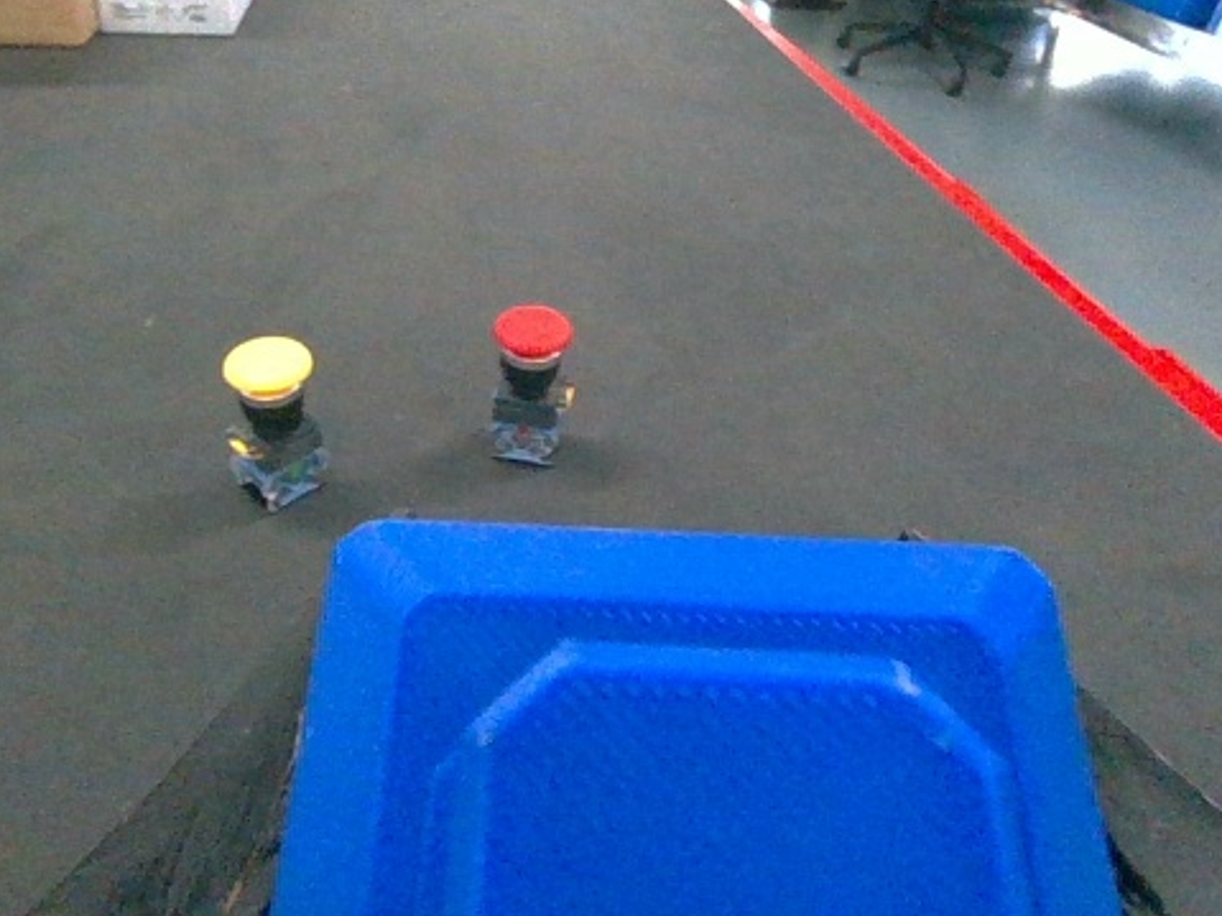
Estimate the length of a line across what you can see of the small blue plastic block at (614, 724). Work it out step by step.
Physical size ≈ 4.9 cm
Edges: (307, 724), (1080, 724)
Size in pixels = 1080 − 307 = 773 px
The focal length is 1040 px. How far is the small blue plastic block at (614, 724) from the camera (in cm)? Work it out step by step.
Distance = focal length × physical size ÷ size in pixels = 1040 × 4.9 ÷ 773 = 6.6 cm
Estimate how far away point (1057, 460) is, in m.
0.580
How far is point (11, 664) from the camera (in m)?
0.417
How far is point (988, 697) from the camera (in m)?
0.064
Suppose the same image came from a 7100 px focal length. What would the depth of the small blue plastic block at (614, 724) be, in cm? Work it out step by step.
Distance = focal length × physical size ÷ size in pixels = 7100 × 4.9 ÷ 773 = 45.0 cm
